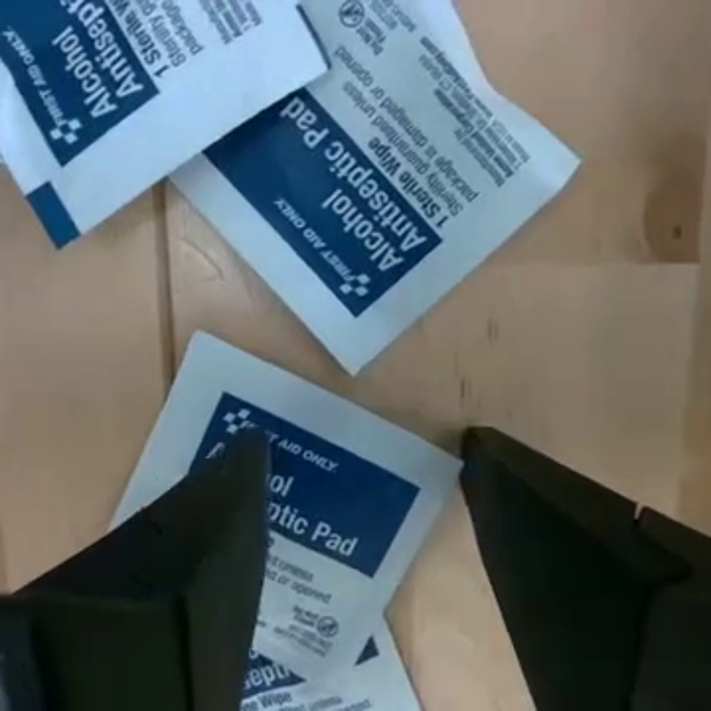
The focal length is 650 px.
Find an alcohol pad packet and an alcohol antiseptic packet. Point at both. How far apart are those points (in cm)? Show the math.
Alcohol pad packet: at (364, 190), depth ≈ 9.9 cm
Alcohol antiseptic packet: at (111, 81), depth ≈ 9.2 cm
Gap in the image plane ≈ 3.9 cm
Depth gap = 9.9 - 9.2 = 0.7 cm
Straight-line distance = √(gap in the image plane² + depth gap²) = √(3.9² + 0.7²) = 4.0 cm
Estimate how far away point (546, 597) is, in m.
0.080
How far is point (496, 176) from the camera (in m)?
0.097
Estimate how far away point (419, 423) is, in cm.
10.9
